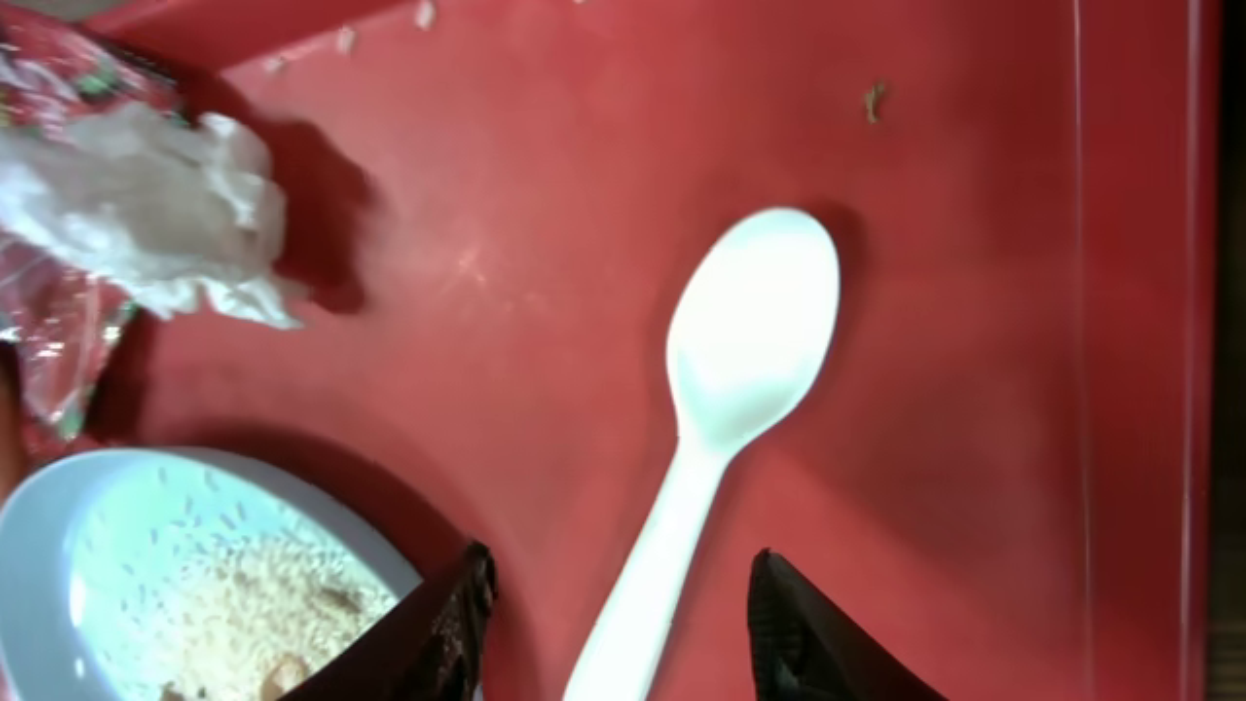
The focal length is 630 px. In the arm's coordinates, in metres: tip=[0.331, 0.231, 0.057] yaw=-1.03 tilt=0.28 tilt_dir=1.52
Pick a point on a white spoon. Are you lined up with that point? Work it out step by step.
White spoon: pixel (750, 332)
Where the gripper would land: (674, 436)
Gap right in the picture ~ 0.016 m
Gap up in the picture ~ 0.025 m
Picture right, in the arm's axes = (cos(yaw), sin(yaw)) = (cos(-1.03), sin(-1.03)) = (0.515, -0.857)
Picture up, in the arm's axes = (-sin(yaw), cos(yaw)) = (0.857, 0.515)
Move = gap right * picture right + gap up * picture up = 0.016 * (0.515, -0.857) + 0.025 * (0.857, 0.515) = (0.030, -0.001) m
New position = tip + move = (0.331, 0.231) + (0.030, -0.001) = (0.361, 0.230) m
Distance to move = sqrt(0.030**2 + (-0.001)**2) = 0.030 m
Lined up (within 0.02 m)? 0.030 >= 0.02, so no
